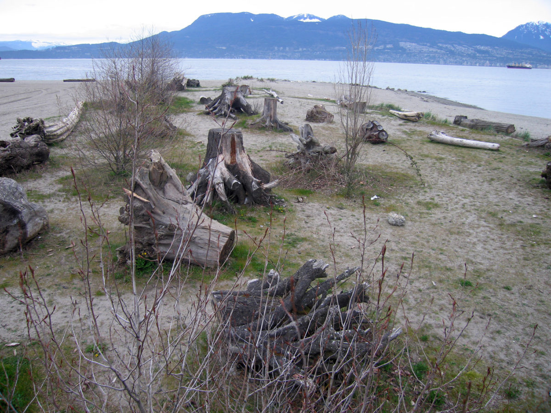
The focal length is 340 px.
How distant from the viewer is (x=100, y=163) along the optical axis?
26.1 ft

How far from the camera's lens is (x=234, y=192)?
679 centimetres

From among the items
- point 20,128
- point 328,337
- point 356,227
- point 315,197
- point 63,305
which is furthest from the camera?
point 20,128

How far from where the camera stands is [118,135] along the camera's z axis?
296 inches

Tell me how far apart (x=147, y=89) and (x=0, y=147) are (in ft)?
14.0

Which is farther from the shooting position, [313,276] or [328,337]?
[313,276]

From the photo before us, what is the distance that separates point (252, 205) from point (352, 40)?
4.14 m

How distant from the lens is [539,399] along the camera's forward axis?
304 centimetres

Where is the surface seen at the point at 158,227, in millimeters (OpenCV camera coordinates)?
(-1596, 292, 4691)

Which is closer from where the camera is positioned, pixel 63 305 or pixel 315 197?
pixel 63 305

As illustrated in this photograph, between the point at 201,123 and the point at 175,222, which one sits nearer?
the point at 175,222

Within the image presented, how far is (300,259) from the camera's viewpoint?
508cm

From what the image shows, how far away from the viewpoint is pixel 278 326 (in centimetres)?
315

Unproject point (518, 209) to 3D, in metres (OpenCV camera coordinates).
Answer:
(4.89, 0.06, 6.93)

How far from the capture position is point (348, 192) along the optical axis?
7.53 meters

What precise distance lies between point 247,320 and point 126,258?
2.06 meters

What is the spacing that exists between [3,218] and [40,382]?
2885mm

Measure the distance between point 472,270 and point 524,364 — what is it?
5.67 feet

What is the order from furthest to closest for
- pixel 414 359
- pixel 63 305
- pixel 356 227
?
pixel 356 227 > pixel 63 305 > pixel 414 359

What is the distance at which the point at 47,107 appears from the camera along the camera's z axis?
1593cm

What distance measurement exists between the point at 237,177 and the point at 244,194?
396mm

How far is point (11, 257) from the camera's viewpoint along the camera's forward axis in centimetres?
479

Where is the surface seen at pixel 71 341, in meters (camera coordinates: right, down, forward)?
(-2.06, 1.37, 3.47)
